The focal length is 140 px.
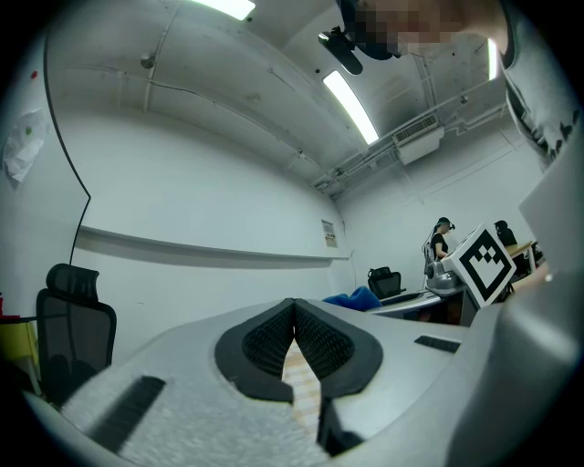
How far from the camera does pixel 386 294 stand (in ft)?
5.198

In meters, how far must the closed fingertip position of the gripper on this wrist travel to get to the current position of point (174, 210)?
1.365

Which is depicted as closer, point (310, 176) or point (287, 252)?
point (287, 252)

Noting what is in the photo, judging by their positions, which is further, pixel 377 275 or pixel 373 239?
pixel 373 239

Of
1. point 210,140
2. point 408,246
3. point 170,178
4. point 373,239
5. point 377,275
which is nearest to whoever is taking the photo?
point 170,178

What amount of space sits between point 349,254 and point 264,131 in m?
2.817

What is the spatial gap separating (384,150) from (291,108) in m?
1.922

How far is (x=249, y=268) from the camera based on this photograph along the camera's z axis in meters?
1.448

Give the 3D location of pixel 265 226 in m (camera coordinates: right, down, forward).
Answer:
(-0.317, -0.053, 1.621)

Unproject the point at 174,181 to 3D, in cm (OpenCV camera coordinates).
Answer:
(-111.8, -47.1, 103.8)

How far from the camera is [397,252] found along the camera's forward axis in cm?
221.2

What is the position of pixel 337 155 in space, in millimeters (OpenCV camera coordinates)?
(908, -1508, 2455)

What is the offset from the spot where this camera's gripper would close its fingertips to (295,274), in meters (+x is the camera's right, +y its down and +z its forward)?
(0.043, 0.548, 1.746)

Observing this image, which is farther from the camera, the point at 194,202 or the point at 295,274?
the point at 295,274

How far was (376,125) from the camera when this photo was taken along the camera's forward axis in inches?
72.38

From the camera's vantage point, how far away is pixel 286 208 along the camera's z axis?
201.1 cm

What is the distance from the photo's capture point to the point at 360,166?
8.356ft

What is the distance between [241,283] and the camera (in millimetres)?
1322

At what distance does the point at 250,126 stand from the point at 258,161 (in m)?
0.544

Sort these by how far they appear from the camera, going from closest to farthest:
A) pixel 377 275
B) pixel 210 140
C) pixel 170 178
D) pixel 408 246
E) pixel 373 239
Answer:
pixel 170 178 < pixel 210 140 < pixel 377 275 < pixel 408 246 < pixel 373 239

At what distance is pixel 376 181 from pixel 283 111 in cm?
235.3

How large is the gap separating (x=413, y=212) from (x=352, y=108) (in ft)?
6.877

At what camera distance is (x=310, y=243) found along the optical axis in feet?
6.919

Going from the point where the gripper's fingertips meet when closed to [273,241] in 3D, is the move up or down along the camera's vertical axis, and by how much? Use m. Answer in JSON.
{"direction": "down", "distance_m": 0.069}

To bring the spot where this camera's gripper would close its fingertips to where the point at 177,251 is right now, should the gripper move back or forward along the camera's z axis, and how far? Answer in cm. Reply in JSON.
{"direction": "forward", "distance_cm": 90.2}

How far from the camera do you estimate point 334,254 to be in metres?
2.469

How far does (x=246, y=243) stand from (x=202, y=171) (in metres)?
0.942
